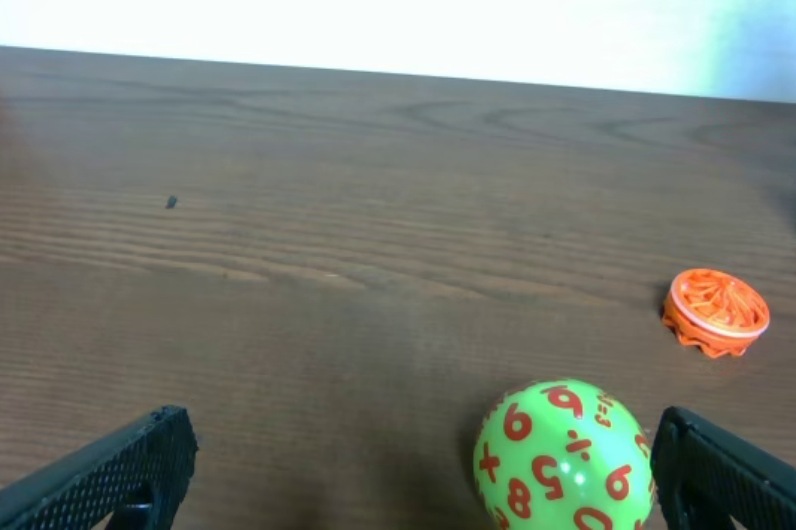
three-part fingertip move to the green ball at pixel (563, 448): 4.9 centimeters right / 5.2 centimeters down / 4.4 centimeters forward
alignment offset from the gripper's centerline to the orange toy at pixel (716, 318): 16.3 centimeters right / 7.1 centimeters down
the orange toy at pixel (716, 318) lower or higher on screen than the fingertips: higher
